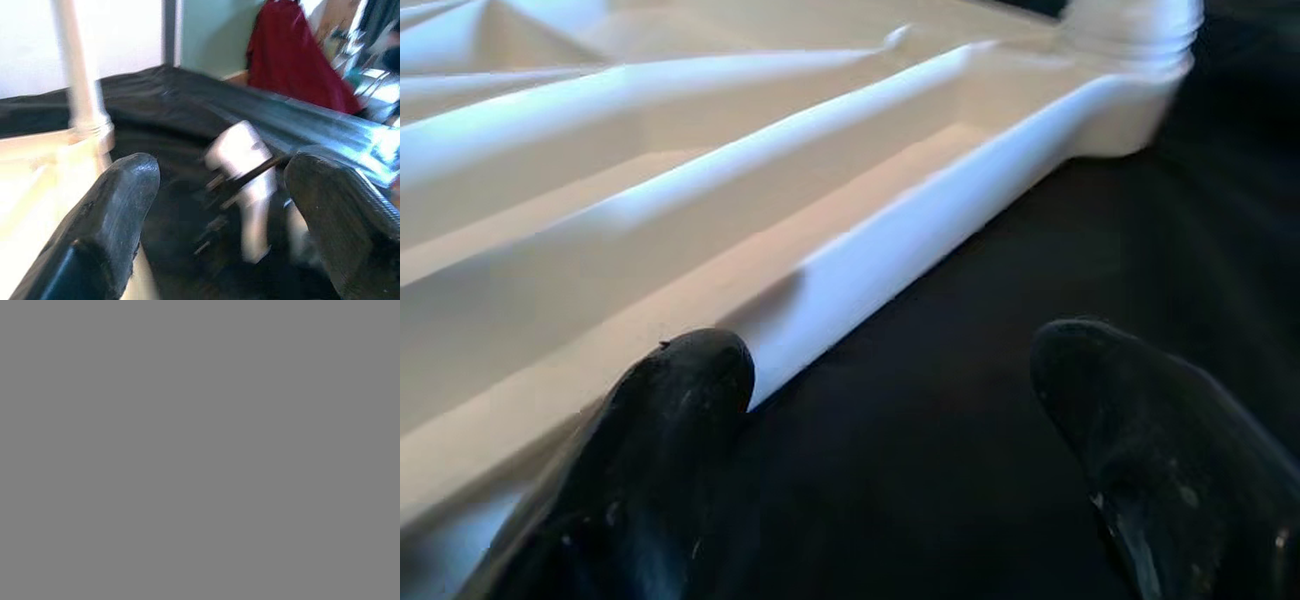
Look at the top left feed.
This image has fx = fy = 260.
Q1. From where this photo was taken, how far away is point (327, 253)? Roughly is fine.
A1. ~75 millimeters

Q2. how far between point (379, 208) and point (328, 194)
Roughly is fine.
A2. ~15 millimeters

Q3. how far is it point (210, 291) to point (179, 65)
Roughly is fine.
A3. ~809 millimeters

Q4. depth of point (379, 208)
Roughly is fine.
A4. ~61 millimeters

